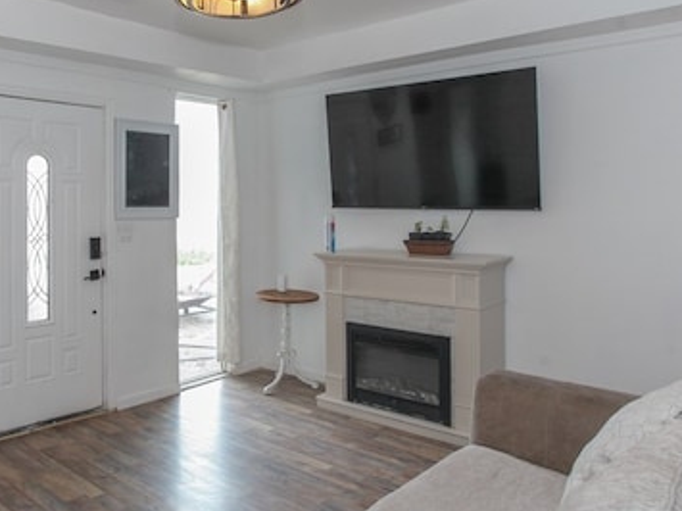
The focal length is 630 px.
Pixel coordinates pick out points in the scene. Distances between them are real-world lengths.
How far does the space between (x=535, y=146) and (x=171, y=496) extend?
110 inches

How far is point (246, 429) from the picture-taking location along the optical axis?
13.2 ft

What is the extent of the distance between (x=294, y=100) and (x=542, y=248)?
7.40 feet

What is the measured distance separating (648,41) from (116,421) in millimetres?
3852

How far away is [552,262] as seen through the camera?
4.07 m

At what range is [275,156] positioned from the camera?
532 cm

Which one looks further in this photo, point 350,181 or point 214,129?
point 214,129

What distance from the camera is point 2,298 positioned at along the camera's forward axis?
11.8 feet

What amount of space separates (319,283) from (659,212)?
241 centimetres

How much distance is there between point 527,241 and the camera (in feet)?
13.6

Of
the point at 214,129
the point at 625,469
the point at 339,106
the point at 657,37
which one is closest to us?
the point at 625,469

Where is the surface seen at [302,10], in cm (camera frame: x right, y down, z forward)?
(-24, -151, 383)

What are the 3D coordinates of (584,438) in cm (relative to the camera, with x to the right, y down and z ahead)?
(82, 63, 241)

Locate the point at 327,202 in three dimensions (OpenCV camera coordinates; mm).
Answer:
(-124, -422, 5022)

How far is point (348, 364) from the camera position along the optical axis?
4.48 metres

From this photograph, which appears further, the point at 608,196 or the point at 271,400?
the point at 271,400

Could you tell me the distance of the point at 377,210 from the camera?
4.75 meters

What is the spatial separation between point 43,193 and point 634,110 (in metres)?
3.50

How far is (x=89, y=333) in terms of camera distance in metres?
4.10

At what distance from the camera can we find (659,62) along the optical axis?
11.9 ft

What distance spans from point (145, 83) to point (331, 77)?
1.38 meters

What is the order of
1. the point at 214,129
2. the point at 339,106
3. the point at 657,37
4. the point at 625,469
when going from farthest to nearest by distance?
1. the point at 214,129
2. the point at 339,106
3. the point at 657,37
4. the point at 625,469
